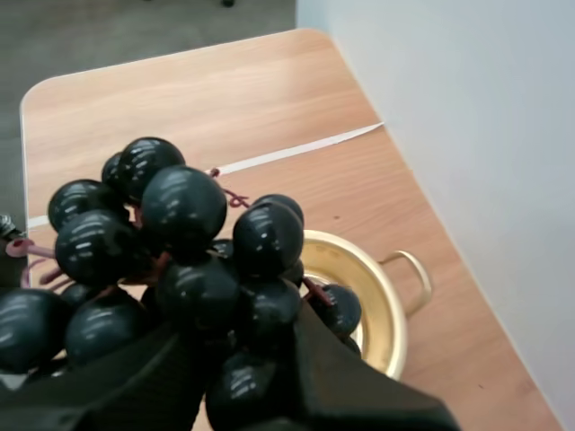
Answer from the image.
> What depth would a depth sensor at the camera report for the spot at pixel (64, 46), in metres? Reply in plain English.
Depth: 1.475 m.
> Is the gap between the camera and the spot at pixel (449, 266) smaller than 0.94 m?
Yes.
> Which one is more distant from the lens: the spot at pixel (406, 75) or the spot at pixel (38, 58)? Reply in plain English.
The spot at pixel (38, 58) lies farther out.
> Is the spot at pixel (41, 24) at less than 0.88 m from the camera?
No.
> What's nearer the camera in this picture, the spot at pixel (285, 57) or the spot at pixel (536, 88)? Reply in plain English.
The spot at pixel (536, 88) is closer.
> Please give distance of the spot at pixel (536, 88) from the spot at pixel (406, 75). Report lengths in metres. Reply in plain English.
Approximately 0.171 m.
